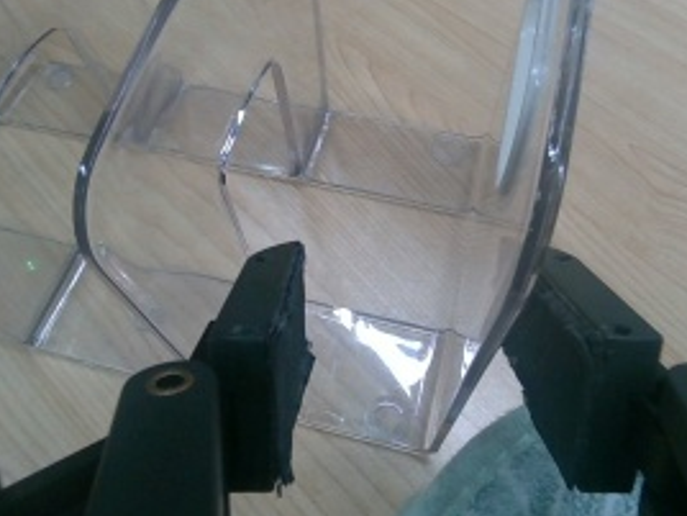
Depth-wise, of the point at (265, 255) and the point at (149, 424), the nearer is the point at (149, 424).
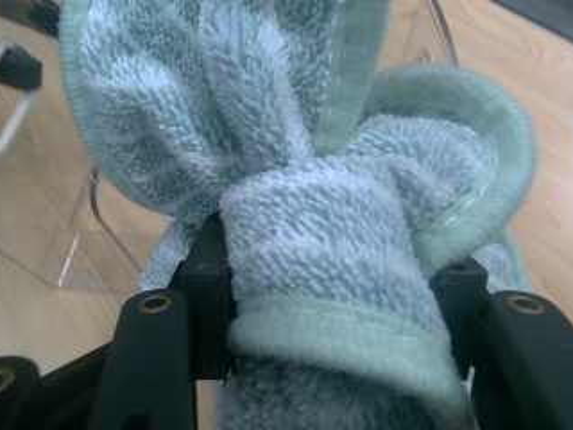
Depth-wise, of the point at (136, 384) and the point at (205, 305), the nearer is the point at (136, 384).
